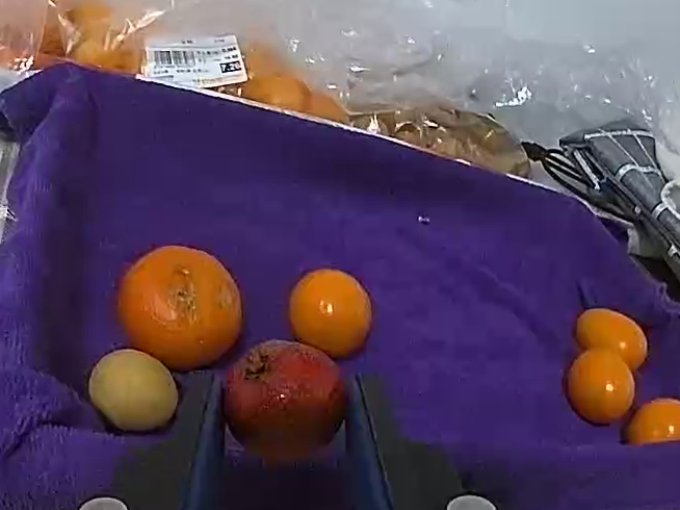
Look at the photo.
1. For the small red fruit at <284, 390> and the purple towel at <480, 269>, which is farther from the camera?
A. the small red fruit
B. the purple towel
B. the purple towel
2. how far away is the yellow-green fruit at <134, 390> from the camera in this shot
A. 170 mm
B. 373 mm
A. 170 mm
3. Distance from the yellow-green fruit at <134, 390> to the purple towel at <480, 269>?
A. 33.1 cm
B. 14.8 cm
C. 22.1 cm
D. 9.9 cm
C. 22.1 cm
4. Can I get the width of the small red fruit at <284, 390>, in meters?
0.022 m
